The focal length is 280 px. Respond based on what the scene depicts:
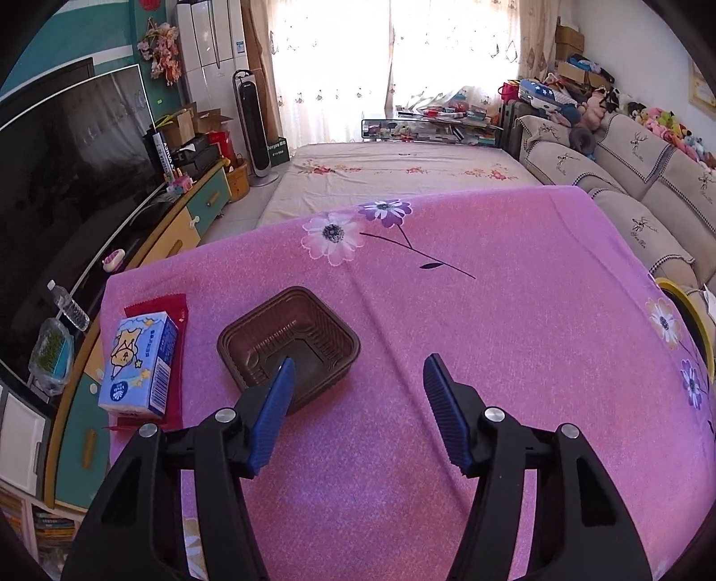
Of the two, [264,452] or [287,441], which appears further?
[287,441]

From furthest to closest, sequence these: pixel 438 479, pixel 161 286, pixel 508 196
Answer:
pixel 508 196 → pixel 161 286 → pixel 438 479

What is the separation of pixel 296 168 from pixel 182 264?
1734 mm

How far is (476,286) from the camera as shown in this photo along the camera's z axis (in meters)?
0.206

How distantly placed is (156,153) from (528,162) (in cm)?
253.0

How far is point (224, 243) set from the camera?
0.225m

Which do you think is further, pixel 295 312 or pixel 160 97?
pixel 160 97

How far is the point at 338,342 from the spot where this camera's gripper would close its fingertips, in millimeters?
29

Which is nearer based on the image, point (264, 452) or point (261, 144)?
point (264, 452)

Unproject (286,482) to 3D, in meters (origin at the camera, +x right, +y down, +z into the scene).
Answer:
(-0.037, 0.102, 0.121)

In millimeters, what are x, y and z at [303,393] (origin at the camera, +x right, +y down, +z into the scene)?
(-29, 55, 146)

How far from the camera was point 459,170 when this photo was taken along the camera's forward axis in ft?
5.202

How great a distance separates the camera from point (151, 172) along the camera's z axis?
118.7 cm

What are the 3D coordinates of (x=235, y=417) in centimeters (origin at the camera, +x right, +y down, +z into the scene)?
(-3.3, 3.4, 6.6)

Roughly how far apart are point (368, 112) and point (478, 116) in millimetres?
1026

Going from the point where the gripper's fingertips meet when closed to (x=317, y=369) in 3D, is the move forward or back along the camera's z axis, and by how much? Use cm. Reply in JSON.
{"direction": "forward", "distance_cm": 2.9}

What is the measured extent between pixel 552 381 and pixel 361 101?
268.4cm

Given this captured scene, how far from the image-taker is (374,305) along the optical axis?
0.652ft

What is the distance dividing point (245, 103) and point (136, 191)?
1.027 meters

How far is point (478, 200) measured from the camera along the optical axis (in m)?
0.255

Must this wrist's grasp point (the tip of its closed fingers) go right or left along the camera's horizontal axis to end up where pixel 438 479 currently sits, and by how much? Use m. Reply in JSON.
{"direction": "right", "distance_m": 0.045}

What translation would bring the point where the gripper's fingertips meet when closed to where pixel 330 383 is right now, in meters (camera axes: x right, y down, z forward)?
(-0.014, 0.015, 0.018)

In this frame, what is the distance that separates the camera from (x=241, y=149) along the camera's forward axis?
1833 mm

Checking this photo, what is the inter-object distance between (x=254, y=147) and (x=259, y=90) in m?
0.564

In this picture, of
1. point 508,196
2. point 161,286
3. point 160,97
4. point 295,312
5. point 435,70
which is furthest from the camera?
point 435,70

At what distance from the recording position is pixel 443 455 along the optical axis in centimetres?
12.7

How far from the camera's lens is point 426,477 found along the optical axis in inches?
4.73
